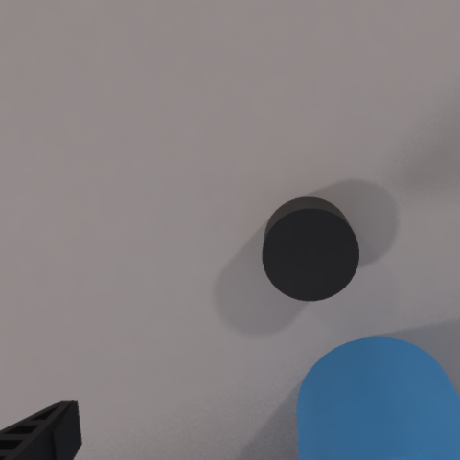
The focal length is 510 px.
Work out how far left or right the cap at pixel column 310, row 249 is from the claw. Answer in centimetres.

Right by 1.7 centimetres

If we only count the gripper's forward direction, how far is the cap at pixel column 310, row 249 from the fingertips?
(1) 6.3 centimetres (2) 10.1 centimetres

2

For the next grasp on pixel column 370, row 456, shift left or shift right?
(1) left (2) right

2

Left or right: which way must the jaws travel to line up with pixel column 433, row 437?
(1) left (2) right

2

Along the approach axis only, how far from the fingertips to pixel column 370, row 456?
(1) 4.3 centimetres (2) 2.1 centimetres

1

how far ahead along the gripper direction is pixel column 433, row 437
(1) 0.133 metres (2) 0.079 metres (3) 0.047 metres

3

